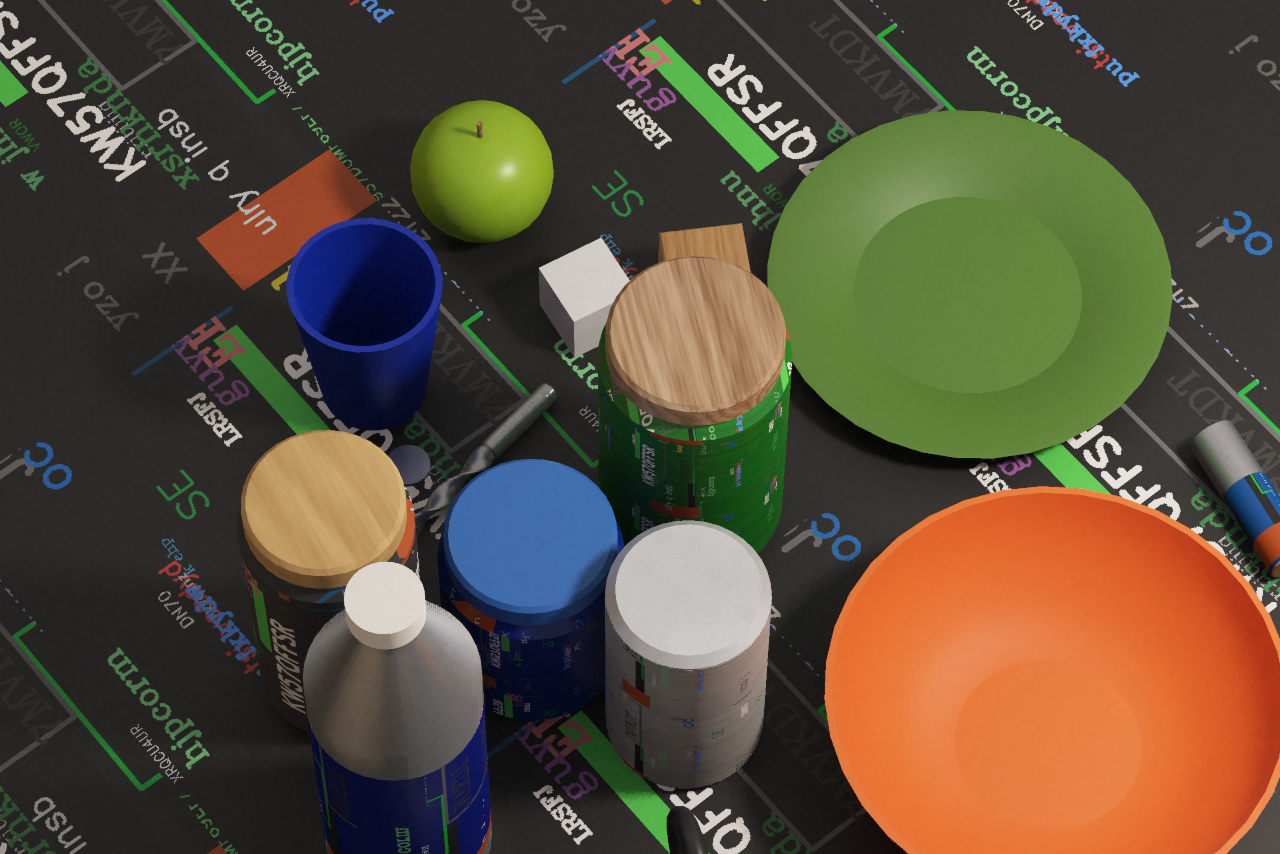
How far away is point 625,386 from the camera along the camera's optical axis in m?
1.766

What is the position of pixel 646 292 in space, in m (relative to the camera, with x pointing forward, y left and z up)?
(1.781, -0.003, 0.054)

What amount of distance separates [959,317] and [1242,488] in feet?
0.493

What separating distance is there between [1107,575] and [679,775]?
0.202m

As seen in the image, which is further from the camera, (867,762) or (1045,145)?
(1045,145)

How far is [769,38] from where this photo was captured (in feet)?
6.625

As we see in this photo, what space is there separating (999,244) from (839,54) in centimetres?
12.4

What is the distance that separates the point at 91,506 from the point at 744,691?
12.37 inches

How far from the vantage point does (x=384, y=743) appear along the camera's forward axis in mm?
1674

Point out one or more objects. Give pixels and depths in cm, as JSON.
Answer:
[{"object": "plate", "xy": [970, 284], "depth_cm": 195.2}, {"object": "battery", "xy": [1242, 488], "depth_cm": 188.5}]

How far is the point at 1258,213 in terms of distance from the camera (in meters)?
1.975

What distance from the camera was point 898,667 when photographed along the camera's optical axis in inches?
72.70

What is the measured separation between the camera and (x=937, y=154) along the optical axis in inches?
77.79

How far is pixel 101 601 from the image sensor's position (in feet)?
6.164

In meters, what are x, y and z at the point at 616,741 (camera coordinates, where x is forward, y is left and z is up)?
(1.831, 0.010, -0.130)

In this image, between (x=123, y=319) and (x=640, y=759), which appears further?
(x=123, y=319)

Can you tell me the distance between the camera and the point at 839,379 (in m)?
1.918
